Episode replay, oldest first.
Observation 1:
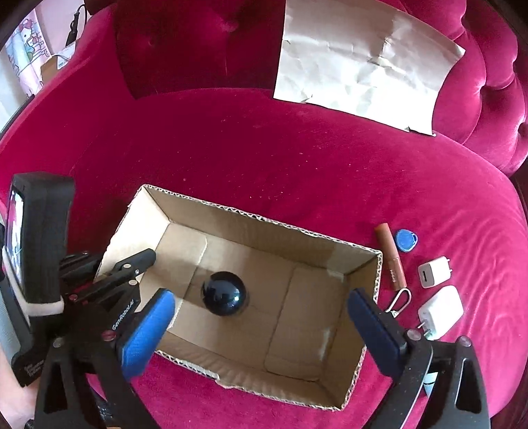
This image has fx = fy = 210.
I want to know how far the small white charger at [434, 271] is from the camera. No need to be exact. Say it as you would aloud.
One hundred sixty-three millimetres
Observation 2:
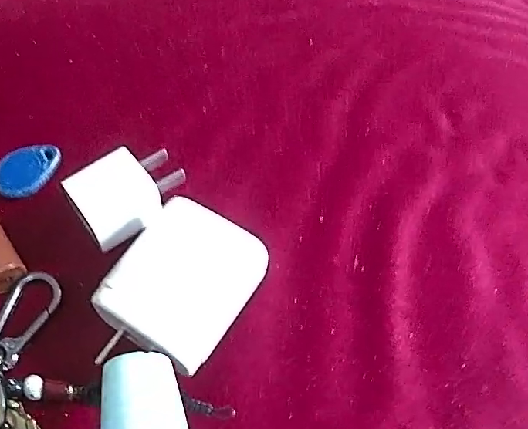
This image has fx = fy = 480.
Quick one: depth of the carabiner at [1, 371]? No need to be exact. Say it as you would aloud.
One hundred forty-nine millimetres
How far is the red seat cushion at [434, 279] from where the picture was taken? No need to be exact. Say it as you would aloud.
One hundred ninety-nine millimetres
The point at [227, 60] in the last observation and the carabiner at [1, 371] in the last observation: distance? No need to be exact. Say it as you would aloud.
One hundred ninety-six millimetres
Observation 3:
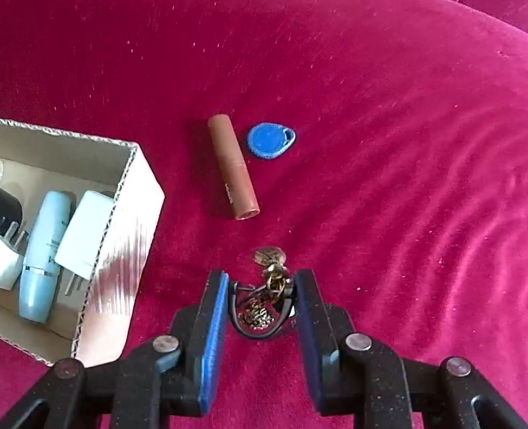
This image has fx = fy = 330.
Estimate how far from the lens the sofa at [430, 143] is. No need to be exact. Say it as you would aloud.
Two hundred forty millimetres
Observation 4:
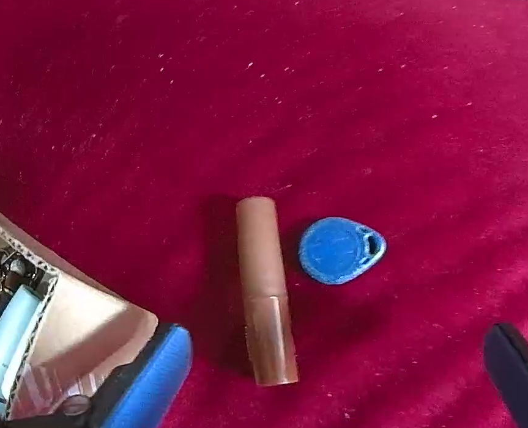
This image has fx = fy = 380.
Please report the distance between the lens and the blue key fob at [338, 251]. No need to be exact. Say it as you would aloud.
One hundred forty-five millimetres
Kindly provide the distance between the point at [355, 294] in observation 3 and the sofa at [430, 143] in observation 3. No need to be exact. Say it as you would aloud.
One hundred thirty-seven millimetres
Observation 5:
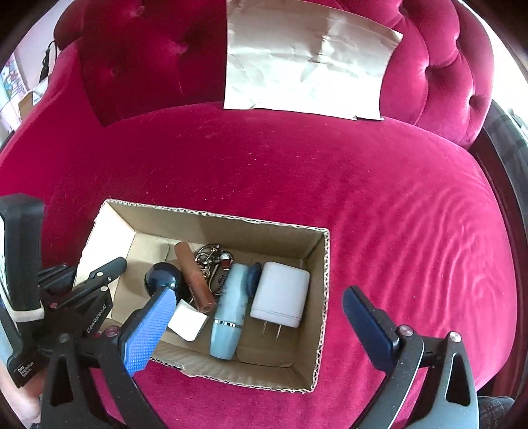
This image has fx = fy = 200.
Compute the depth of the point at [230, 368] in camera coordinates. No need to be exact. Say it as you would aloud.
One hundred thirty millimetres
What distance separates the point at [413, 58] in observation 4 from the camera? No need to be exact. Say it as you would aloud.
One hundred eighty millimetres
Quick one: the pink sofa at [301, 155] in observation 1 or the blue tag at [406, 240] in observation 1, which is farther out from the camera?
The pink sofa
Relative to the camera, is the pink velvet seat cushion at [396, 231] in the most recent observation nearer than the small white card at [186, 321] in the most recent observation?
Nope
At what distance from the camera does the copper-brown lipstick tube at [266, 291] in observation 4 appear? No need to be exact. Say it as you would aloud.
One hundred thirty-seven millimetres
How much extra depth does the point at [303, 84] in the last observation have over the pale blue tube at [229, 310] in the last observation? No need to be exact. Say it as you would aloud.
One hundred forty millimetres
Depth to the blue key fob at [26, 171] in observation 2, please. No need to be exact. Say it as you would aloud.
One hundred ninety-seven millimetres
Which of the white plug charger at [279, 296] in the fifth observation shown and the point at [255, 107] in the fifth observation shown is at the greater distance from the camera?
The point at [255, 107] in the fifth observation shown
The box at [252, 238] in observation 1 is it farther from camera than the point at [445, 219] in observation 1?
Nope
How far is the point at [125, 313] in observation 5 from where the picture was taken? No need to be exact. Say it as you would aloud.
One hundred seventy millimetres
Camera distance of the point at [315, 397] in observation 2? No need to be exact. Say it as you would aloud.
One hundred sixty-two millimetres
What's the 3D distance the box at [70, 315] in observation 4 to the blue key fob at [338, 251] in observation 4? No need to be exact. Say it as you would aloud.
One hundred two millimetres
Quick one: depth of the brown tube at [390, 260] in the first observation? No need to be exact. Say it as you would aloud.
One hundred eighty-six millimetres
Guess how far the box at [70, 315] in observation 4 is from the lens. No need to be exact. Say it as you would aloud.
One hundred two millimetres
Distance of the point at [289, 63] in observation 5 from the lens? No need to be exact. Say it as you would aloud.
Two hundred seventy-five millimetres
